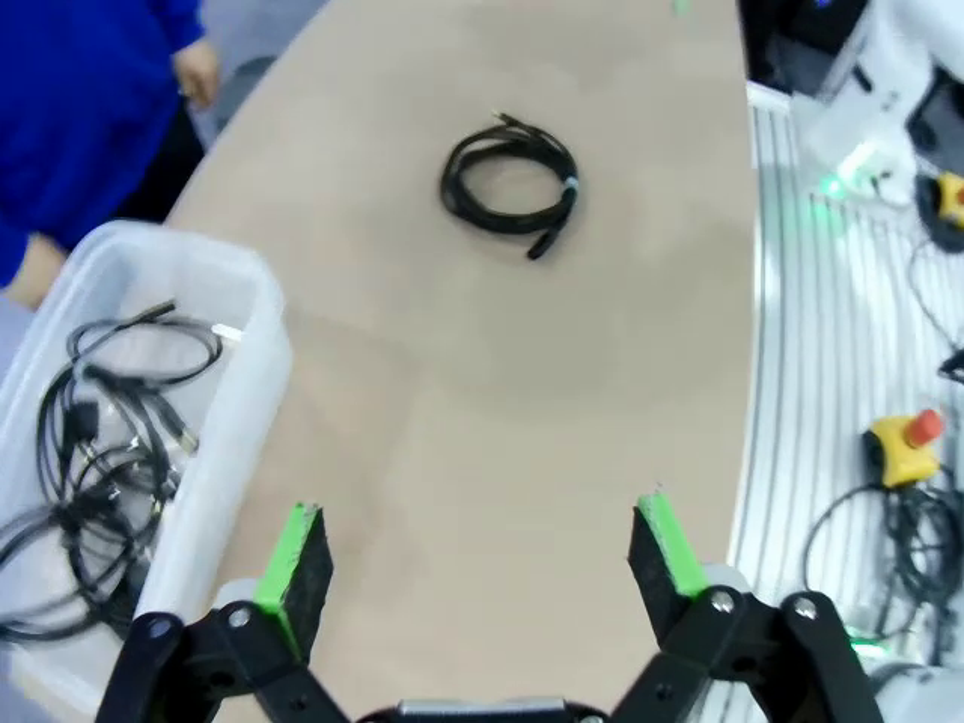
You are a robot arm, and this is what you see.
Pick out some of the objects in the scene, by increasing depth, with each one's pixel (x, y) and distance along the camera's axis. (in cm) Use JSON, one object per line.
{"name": "coiled black cable", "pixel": [107, 476], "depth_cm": 37.4}
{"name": "white plastic bin", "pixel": [121, 268], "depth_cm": 38.5}
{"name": "coiled black cable", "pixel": [924, 521], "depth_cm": 50.9}
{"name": "coiled black cable", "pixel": [512, 136], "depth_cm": 52.8}

